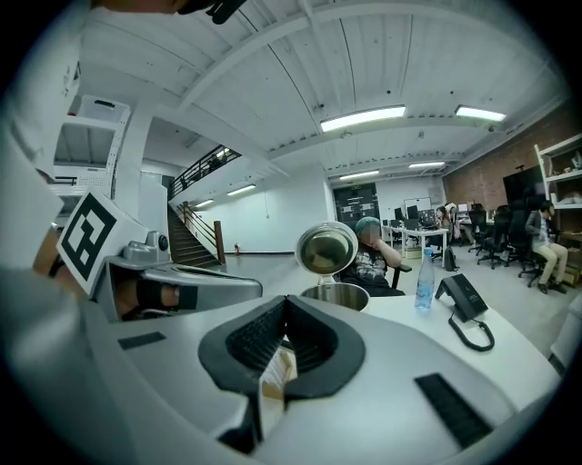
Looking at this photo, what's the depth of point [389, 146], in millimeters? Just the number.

2705

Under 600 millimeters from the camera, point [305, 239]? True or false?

True.

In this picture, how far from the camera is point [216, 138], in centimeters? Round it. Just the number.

176

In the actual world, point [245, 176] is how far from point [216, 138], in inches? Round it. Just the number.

76

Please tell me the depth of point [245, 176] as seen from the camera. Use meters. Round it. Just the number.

3.69

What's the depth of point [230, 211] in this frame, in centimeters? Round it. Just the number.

504

